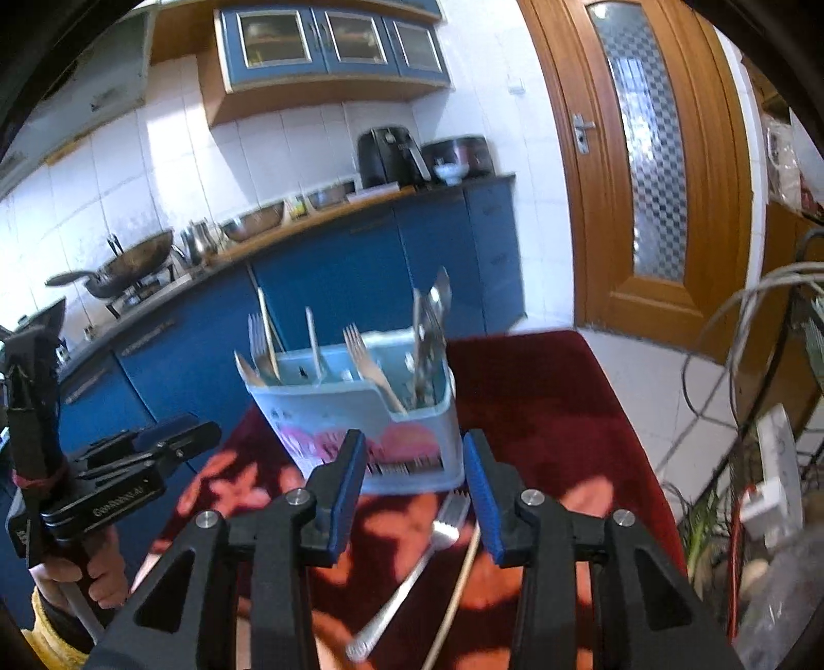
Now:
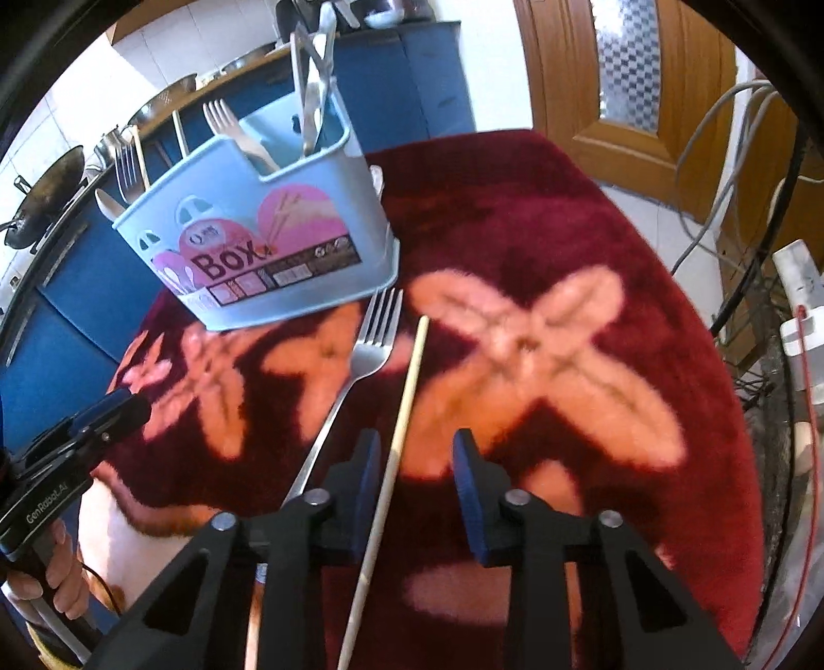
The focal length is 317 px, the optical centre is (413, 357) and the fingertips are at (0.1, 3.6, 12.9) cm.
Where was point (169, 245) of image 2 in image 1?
[302, 425]
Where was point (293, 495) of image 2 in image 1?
[386, 613]
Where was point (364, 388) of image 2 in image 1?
[440, 555]
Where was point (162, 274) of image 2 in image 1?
[283, 436]
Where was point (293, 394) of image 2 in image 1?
[389, 551]
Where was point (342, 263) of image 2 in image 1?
[430, 469]
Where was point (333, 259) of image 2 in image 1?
[425, 466]
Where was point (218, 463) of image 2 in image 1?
[327, 585]
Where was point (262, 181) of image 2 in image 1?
[393, 418]
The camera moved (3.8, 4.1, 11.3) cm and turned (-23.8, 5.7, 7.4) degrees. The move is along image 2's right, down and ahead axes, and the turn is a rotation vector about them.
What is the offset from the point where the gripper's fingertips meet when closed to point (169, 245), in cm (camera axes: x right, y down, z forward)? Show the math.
Match in image 1: (302, 425)
Lens distortion: too large to triangulate
Estimated depth ≈ 16.0 cm
Right of the camera ≈ -16.8 cm
Down from the camera ≈ -7.8 cm
From the fingertips = (right, down, depth) - fingertips = (-16.8, -7.8, 16.0) - (0.1, 3.6, 12.9) = (-16.9, -11.4, 3.1) cm
Between the fingers? no
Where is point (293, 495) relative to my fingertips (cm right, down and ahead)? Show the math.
Match in image 1: (386, 613)
Lens distortion: too large to triangulate
Estimated depth ≈ 14.1 cm
Right of the camera ≈ -6.0 cm
Down from the camera ≈ 6.9 cm
From the fingertips = (right, down, depth) - fingertips = (-6.0, 6.9, 14.1) - (0.1, 3.6, 12.9) = (-6.1, 3.3, 1.2) cm
Between the fingers? no
